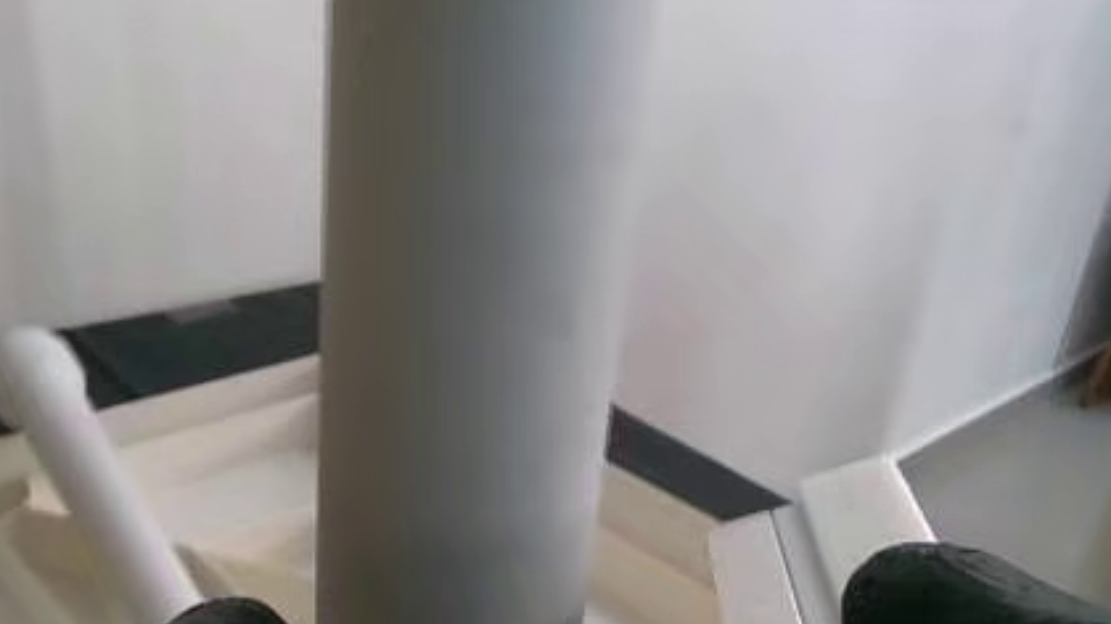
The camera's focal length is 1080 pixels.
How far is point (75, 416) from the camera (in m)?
0.339
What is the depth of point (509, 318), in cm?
8.6
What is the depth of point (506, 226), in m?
0.083
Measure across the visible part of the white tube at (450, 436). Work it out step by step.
Actual size ≈ 2.5 cm
Edges: (320, 429), (602, 445)
Apparent size = √((602 - 320)² + (445 - 429)²) = 282 px
